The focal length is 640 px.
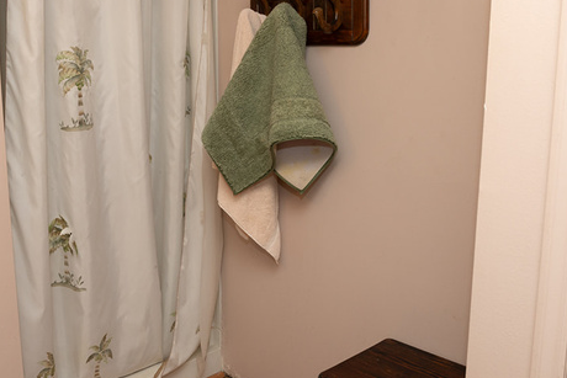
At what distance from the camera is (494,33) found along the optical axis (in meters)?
1.10

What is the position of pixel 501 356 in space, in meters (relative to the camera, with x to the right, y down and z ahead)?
(0.39, 0.30, 1.18)

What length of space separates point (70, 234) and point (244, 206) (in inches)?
23.0

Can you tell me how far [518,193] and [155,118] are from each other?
1.46m

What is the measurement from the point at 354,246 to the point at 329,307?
9.8 inches

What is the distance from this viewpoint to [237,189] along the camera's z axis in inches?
83.8

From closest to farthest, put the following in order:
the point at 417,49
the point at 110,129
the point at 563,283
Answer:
the point at 563,283 → the point at 417,49 → the point at 110,129

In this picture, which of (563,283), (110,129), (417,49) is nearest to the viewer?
(563,283)

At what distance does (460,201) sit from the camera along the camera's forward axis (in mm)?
1767

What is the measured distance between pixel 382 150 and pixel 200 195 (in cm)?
74

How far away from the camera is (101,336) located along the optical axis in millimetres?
2231

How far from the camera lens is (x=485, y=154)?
1144 mm

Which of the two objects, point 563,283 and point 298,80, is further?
point 298,80

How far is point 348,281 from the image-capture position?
2.09 meters

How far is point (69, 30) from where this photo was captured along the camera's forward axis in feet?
6.44

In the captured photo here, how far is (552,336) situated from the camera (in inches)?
43.3

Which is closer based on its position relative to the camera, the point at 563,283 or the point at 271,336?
the point at 563,283

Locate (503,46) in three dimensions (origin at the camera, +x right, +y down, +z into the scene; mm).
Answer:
(365, -238, 1091)

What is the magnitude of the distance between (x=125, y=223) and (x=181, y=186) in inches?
10.1

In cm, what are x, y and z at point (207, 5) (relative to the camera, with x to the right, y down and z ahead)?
(-28, -67, 232)

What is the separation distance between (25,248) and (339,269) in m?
1.00

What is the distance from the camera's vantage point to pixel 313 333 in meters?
2.23

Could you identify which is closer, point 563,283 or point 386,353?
point 563,283
